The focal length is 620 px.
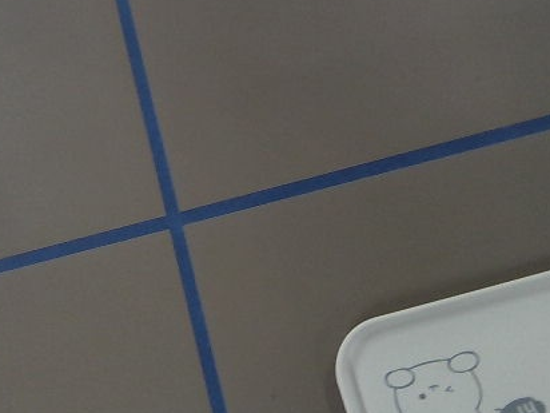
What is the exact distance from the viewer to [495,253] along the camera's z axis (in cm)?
40.8

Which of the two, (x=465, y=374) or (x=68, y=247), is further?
(x=68, y=247)

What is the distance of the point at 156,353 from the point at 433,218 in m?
0.21

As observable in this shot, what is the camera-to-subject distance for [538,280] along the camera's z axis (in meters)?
0.40

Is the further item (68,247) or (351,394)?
(68,247)

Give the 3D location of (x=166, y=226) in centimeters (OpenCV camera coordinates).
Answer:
(-7.7, 1.4, 43.3)

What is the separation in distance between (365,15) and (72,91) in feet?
0.72

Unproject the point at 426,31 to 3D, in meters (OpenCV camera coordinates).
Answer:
(0.104, -0.121, 0.435)

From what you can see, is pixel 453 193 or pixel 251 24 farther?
pixel 251 24

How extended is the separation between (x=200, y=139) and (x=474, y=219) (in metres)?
0.19

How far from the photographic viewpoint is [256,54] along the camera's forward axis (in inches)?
17.53

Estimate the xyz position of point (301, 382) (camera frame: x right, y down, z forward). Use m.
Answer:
(0.017, 0.115, 0.408)

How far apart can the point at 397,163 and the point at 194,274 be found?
0.16 meters

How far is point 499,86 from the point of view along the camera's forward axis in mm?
425

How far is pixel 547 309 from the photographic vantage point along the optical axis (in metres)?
0.40

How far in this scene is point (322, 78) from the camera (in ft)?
1.44

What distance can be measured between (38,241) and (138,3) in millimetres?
191

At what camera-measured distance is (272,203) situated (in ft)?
1.40

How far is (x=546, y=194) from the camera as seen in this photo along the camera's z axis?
411mm

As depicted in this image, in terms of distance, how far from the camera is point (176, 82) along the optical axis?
0.45 metres

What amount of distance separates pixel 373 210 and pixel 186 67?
0.554ft
